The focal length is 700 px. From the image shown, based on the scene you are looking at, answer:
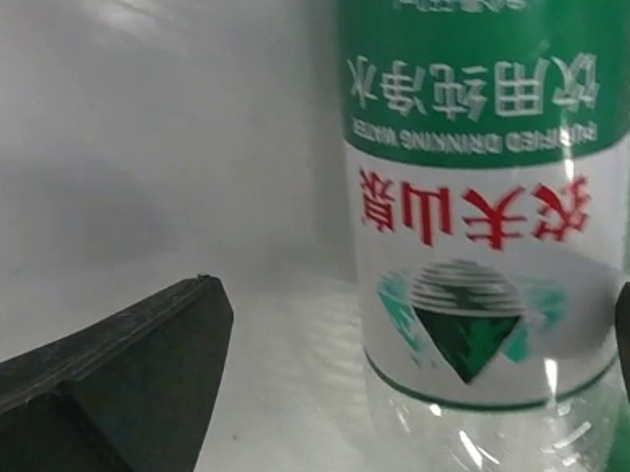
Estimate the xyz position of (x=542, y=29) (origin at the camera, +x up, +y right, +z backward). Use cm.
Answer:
(3.4, 3.7, -11.1)

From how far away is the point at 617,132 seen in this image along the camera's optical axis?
12.4cm

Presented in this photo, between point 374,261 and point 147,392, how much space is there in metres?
0.051

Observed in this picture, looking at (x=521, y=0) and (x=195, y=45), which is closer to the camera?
(x=521, y=0)

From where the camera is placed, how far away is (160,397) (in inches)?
4.80

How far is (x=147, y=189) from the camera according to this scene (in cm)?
16.2

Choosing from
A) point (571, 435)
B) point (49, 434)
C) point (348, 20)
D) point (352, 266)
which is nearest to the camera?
point (49, 434)

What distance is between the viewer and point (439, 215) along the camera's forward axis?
0.419 ft

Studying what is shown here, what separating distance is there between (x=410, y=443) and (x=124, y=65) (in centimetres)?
10.3

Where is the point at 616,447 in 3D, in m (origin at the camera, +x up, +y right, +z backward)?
(-0.060, 0.085, -0.187)

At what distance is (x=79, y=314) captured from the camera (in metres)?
0.167

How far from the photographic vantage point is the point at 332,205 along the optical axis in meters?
0.179

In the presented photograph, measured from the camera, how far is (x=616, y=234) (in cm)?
13.3

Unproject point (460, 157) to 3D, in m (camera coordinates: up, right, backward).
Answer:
(0.014, 0.026, -0.121)

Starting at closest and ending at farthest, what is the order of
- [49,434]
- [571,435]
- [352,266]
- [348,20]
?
[49,434] → [348,20] → [571,435] → [352,266]

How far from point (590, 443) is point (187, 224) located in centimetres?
10.7

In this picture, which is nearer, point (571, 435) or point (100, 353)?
point (100, 353)

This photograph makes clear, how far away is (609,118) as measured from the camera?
0.399 feet

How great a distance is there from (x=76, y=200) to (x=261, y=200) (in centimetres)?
4.0

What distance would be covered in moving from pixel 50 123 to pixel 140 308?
0.155ft

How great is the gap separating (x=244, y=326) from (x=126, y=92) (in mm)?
63

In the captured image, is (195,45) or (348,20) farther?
(195,45)

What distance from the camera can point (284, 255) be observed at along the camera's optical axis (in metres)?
0.179
